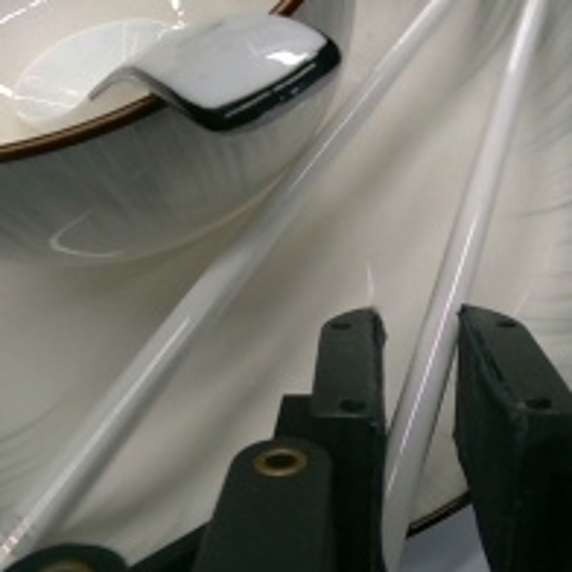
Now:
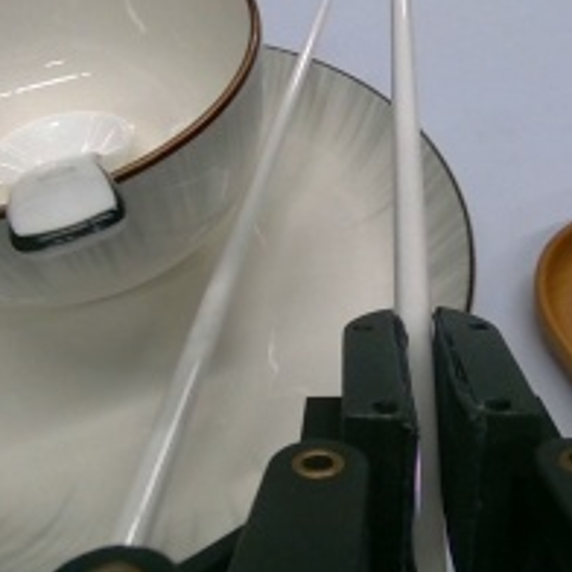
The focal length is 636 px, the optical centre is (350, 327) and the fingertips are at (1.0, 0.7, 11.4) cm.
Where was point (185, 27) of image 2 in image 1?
out of view
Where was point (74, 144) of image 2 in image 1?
[111, 62]
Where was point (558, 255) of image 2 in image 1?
out of view
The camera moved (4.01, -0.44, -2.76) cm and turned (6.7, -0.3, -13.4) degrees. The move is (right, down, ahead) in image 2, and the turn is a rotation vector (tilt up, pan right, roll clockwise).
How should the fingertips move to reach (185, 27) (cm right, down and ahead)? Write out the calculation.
Same point in image 1: out of view, so can't triangulate
Depth by eye: about 17.5 cm
Right of the camera = (x - centre x) * depth / focal length = (185 - 350) * 17.5 / 636 = -4.5 cm
Down from the camera = (y - centre y) * depth / focal length = (27 - 327) * 17.5 / 636 = -8.3 cm
From the fingertips = (right, down, depth) - fingertips = (-4.5, -8.3, 17.5) - (1.0, 0.7, 11.4) = (-5.5, -9.0, 6.1) cm
Would closing now pinch that exact spot? no
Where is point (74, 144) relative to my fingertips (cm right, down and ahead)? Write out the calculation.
Same point in image 1: (111, 62)
Lens distortion: small
With the camera's turn undone = (111, 62) rotated by (-6.7, 0.3, 13.4) degrees = (182, 101)
Shift in x = 182 - 74 = 108 px
Pixels from centre = 182 - 350 = -168 px
Depth = (focal length * move right - pixels from centre * move ahead) / shift = (636 * 4.01 - (-168) * (-2.76)) / 108 = (2550.36 - 463.68) / 108 = 2086.68 / 108 = 19.3 cm
Right of the camera = (x - centre x) * depth / focal length = (74 - 350) * 19.3 / 636 = -8.4 cm
Down from the camera = (y - centre y) * depth / focal length = (144 - 327) * 19.3 / 636 = -5.6 cm
From the fingertips = (right, down, depth) - fingertips = (-8.4, -5.6, 19.3) - (1.0, 0.7, 11.4) = (-9.4, -6.3, 7.9) cm
Would closing now pinch that exact spot? no
